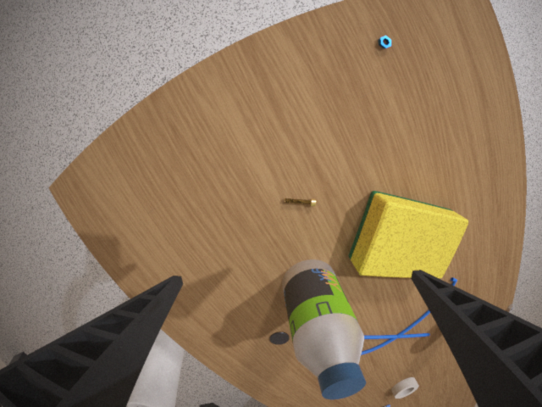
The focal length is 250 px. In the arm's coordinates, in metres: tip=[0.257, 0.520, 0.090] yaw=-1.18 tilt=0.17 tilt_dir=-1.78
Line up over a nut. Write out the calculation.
Nut: pixel (386, 40)
Going straight down, the gripper lands at: (274, 192)
Offset right in the picture ≈ 0.096 m
Offset up in the picture ≈ 0.127 m
Picture right, in the arm's axes = (cos(yaw), sin(yaw)) = (cos(-1.18), sin(-1.18)) = (0.381, -0.925)
Picture up, in the arm's axes = (-sin(yaw), cos(yaw)) = (0.925, 0.381)
Move = offset right × picture right + offset up × picture up = 0.096 × (0.381, -0.925) + 0.127 × (0.925, 0.381) = (0.154, -0.040) m
Goal = tip + move = (0.257, 0.520) + (0.154, -0.040) = (0.411, 0.480) m
Length of the move = √(0.154² + (-0.040)²) = 0.159 m
Lined up already (within 0.02 m)? 0.159 ≥ 0.02, so no
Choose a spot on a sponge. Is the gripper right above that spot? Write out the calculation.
Sponge: pixel (405, 237)
Going straight down, the gripper lands at: (274, 192)
Offset right in the picture ≈ 0.107 m
Offset up in the picture ≈ -0.039 m
Picture right, in the arm's axes = (cos(yaw), sin(yaw)) = (cos(-1.18), sin(-1.18)) = (0.381, -0.925)
Picture up, in the arm's axes = (-sin(yaw), cos(yaw)) = (0.925, 0.381)
Move = offset right × picture right + offset up × picture up = 0.107 × (0.381, -0.925) + (-0.039) × (0.925, 0.381) = (0.005, -0.114) m
Goal = tip + move = (0.257, 0.520) + (0.005, -0.114) = (0.262, 0.406) m
Length of the move = √(0.005² + (-0.114)²) = 0.114 m
Lined up (within 0.02 m)? 0.114 ≥ 0.02, so no
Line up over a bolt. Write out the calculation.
Bolt: pixel (301, 201)
Going straight down, the gripper lands at: (274, 192)
Offset right in the picture ≈ 0.022 m
Offset up in the picture ≈ -0.008 m
Picture right, in the arm's axes = (cos(yaw), sin(yaw)) = (cos(-1.18), sin(-1.18)) = (0.381, -0.925)
Picture up, in the arm's axes = (-sin(yaw), cos(yaw)) = (0.925, 0.381)
Move = offset right × picture right + offset up × picture up = 0.022 × (0.381, -0.925) + (-0.008) × (0.925, 0.381) = (0.001, -0.023) m
Goal = tip + move = (0.257, 0.520) + (0.001, -0.023) = (0.258, 0.497) m
Length of the move = √(0.001² + (-0.023)²) = 0.023 m
Lined up already (within 0.02 m)? 0.023 ≥ 0.02, so no
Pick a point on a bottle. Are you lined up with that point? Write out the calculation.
Bottle: pixel (323, 328)
Going straight down, the gripper lands at: (274, 192)
Offset right in the picture ≈ 0.022 m
Offset up in the picture ≈ -0.070 m
Picture right, in the arm's axes = (cos(yaw), sin(yaw)) = (cos(-1.18), sin(-1.18)) = (0.381, -0.925)
Picture up, in the arm's axes = (-sin(yaw), cos(yaw)) = (0.925, 0.381)
Move = offset right × picture right + offset up × picture up = 0.022 × (0.381, -0.925) + (-0.070) × (0.925, 0.381) = (-0.056, -0.047) m
Goal = tip + move = (0.257, 0.520) + (-0.056, -0.047) = (0.201, 0.473) m
Length of the move = √((-0.056)² + (-0.047)²) = 0.073 m
Lined up (within 0.02 m)? 0.073 ≥ 0.02, so no
